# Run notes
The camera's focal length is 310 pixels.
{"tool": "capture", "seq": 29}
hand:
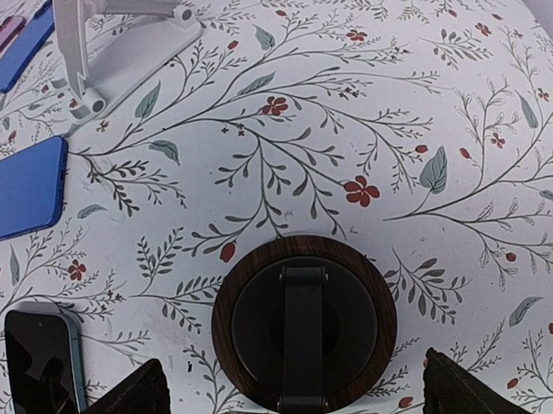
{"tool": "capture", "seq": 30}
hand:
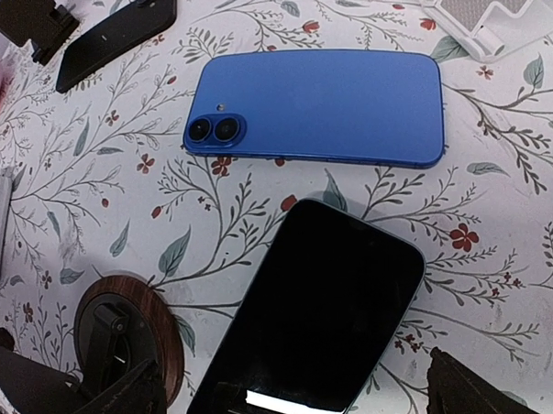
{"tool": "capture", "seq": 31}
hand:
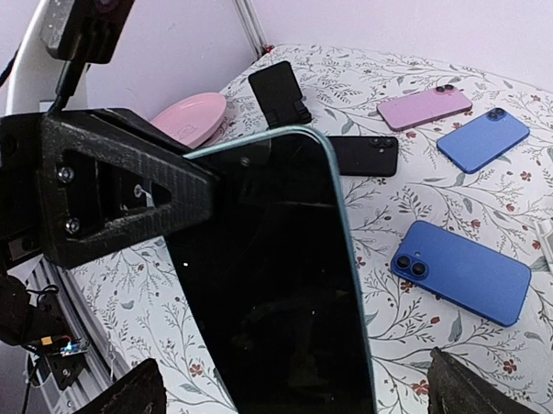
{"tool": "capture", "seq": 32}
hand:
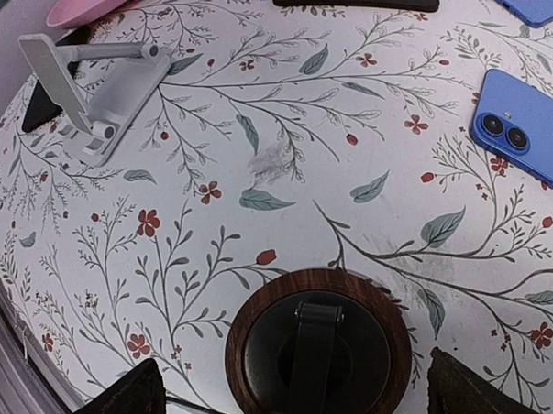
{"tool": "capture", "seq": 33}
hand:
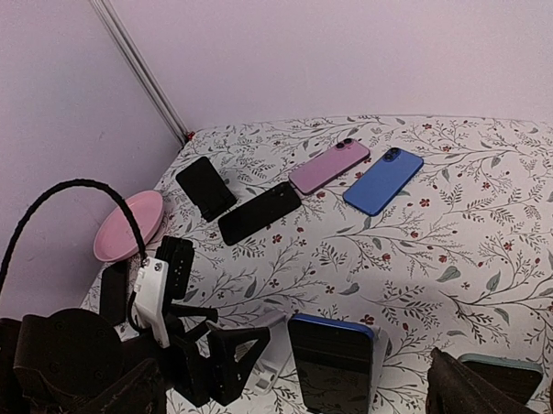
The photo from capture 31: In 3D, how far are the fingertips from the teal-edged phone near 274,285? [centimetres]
The teal-edged phone near 274,285 is 3 cm away.

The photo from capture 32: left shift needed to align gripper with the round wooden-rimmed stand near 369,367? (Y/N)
N

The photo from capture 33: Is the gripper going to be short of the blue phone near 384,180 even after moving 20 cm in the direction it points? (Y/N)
Y

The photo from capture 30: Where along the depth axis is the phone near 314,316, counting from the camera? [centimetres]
I'd say 14 cm.

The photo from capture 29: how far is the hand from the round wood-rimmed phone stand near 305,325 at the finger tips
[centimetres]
Around 3 cm, I'd say.

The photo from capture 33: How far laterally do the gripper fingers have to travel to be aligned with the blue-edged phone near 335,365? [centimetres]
About 4 cm to the right, I think.

